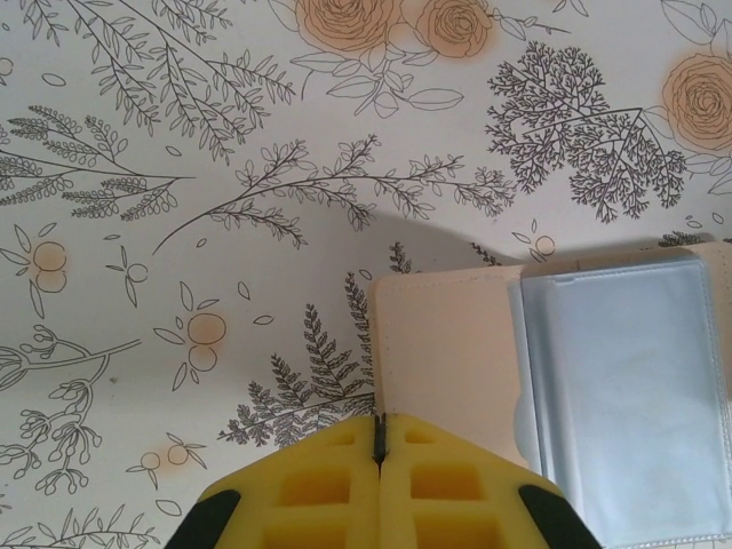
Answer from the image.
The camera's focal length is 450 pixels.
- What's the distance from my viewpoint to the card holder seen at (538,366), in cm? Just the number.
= 14.9
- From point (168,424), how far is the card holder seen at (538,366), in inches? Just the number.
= 5.0
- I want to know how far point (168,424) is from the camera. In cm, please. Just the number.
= 15.0
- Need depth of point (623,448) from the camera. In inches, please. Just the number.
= 5.9
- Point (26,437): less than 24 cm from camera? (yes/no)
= yes
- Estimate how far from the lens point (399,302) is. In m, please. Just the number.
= 0.142
